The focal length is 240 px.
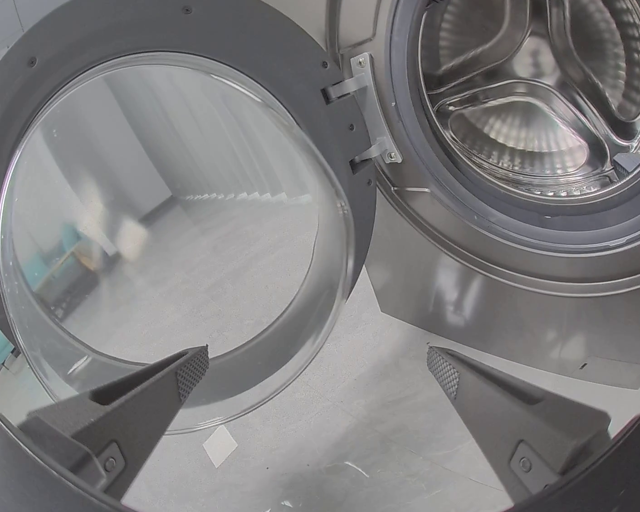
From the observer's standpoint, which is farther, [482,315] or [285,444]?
[285,444]

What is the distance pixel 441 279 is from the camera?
1.104ft

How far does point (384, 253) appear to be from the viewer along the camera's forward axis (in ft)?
1.264

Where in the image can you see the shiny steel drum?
[543, 55]

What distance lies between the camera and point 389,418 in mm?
402

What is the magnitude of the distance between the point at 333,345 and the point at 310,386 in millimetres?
116

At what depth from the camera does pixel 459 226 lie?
9.91 inches

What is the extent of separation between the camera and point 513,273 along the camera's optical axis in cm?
24.0

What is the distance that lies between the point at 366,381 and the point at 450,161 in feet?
1.476

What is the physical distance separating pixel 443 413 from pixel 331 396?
230 millimetres

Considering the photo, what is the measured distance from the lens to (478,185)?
0.849ft

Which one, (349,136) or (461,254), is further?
(461,254)

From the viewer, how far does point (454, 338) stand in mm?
420

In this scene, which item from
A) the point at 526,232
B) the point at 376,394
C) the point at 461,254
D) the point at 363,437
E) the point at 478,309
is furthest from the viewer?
the point at 376,394

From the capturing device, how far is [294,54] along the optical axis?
15.6 centimetres

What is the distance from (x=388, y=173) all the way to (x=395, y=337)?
0.403 meters

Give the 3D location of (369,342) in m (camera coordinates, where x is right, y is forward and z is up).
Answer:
(0.118, 0.548, -0.208)

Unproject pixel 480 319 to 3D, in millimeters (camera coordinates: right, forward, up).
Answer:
(256, 335, -108)
